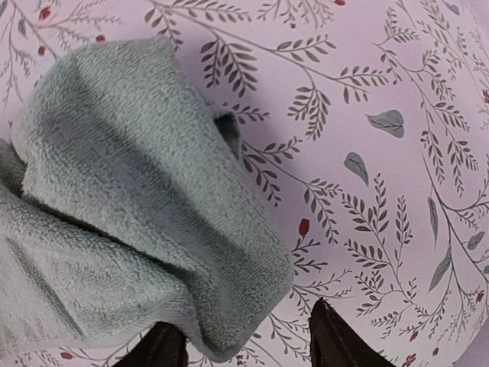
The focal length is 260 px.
How far left/right must the TCP travel to sit in line with the towel seen at column 134, row 225? Give it in centimeters.
=> Left: 4.7 centimeters
What distance is the towel seen at column 134, row 225 from the camera at? Give it in centimeters.
=> 9.9 centimeters
Camera frame question: should the TCP go up or down to point at the towel seen at column 134, row 225?
=> Up
